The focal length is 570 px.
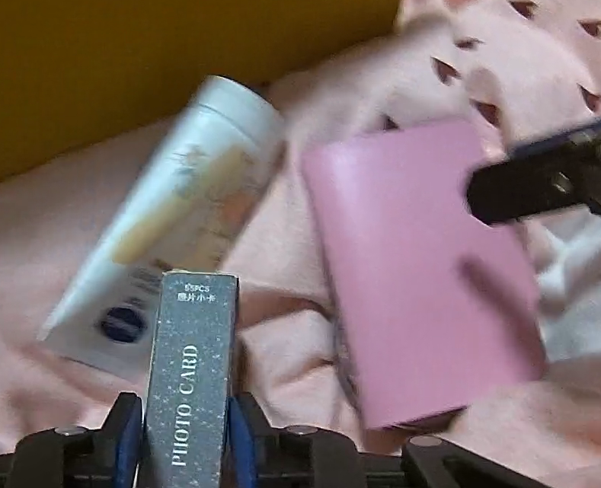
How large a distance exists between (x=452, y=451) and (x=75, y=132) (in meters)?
0.165

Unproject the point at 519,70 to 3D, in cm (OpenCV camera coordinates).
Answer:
(10.2, -7.8, 23.8)

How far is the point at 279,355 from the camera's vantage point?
193 millimetres

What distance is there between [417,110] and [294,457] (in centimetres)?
16.4

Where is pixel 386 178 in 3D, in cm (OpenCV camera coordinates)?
(3.3, -2.5, 21.5)

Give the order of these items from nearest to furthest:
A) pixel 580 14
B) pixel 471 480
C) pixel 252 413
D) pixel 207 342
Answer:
1. pixel 471 480
2. pixel 252 413
3. pixel 207 342
4. pixel 580 14

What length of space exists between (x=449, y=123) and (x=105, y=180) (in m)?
0.139

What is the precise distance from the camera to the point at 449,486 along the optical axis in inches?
3.24

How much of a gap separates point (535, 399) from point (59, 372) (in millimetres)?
156

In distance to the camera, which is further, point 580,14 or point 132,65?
point 580,14

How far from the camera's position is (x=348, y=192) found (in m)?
0.213

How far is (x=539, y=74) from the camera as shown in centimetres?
23.7

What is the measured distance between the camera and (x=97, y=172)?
0.646 feet

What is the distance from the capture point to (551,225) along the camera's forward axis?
221mm

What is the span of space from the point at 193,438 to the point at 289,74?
165mm

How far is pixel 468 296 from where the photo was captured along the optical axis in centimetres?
19.8

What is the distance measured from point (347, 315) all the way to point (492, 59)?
140 mm

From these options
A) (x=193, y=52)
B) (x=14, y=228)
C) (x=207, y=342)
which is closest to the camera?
(x=207, y=342)

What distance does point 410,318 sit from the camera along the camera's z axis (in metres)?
0.194

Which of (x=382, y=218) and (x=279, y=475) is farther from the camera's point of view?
(x=382, y=218)

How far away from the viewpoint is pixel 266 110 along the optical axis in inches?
8.05

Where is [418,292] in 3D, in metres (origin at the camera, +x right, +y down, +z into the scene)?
(0.042, 0.017, 0.198)

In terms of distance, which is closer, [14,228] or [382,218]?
[14,228]
